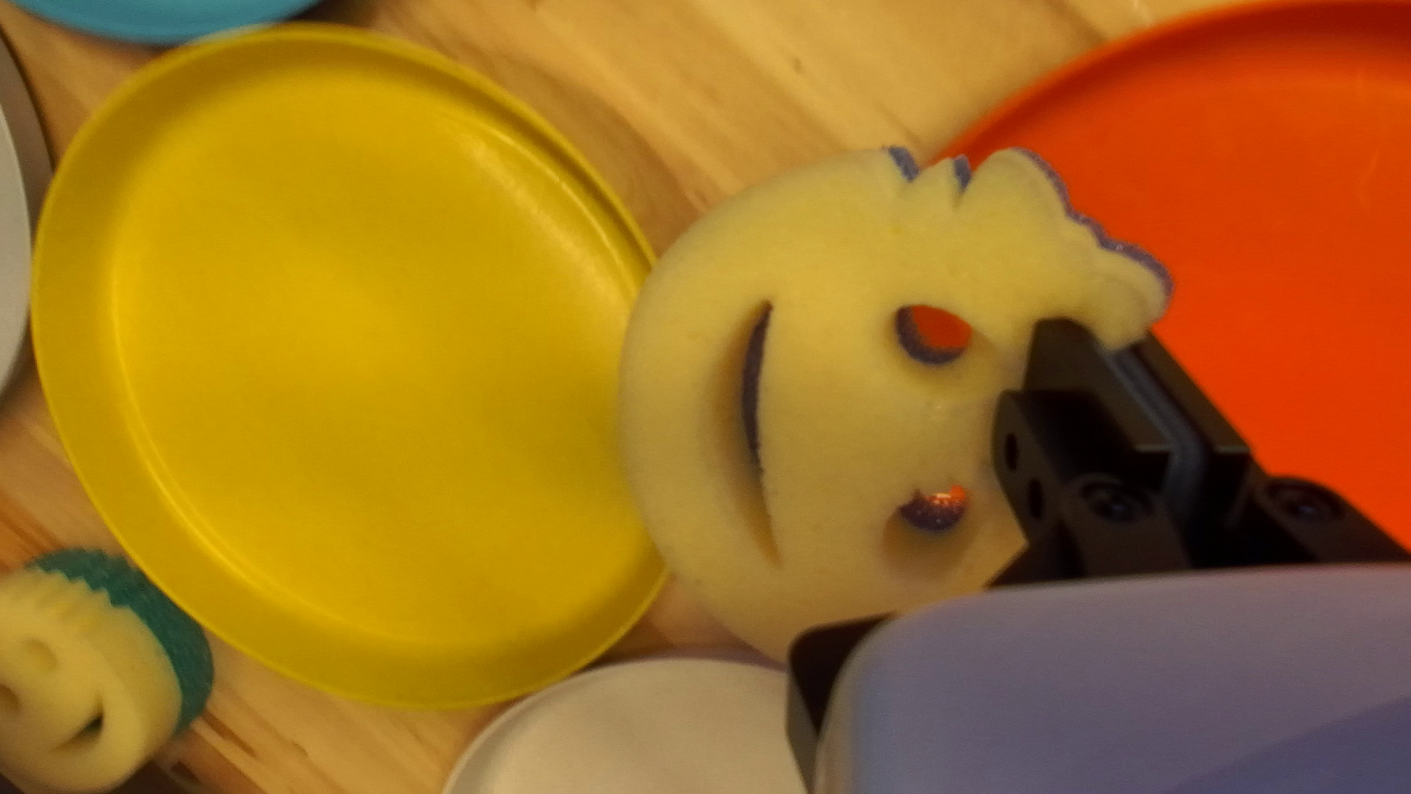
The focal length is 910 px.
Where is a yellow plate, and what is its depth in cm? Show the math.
Location: (354, 373)
Opposite edges: (335, 26), (356, 699)
Size in pixels = sqrt((356 - 335)**2 + (699 - 26)**2) = 673 px
True size ~ 24.4 cm
Distance from the camera = focal length * true size / size in pixels = 910 * 24.4 / 673 = 33.0 cm
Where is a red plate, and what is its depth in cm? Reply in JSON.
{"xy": [1360, 251], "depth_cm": 24.8}
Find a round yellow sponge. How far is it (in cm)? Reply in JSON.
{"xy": [834, 399], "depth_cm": 16.2}
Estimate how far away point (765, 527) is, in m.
0.181
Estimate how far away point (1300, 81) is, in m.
0.238
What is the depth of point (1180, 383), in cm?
12.9
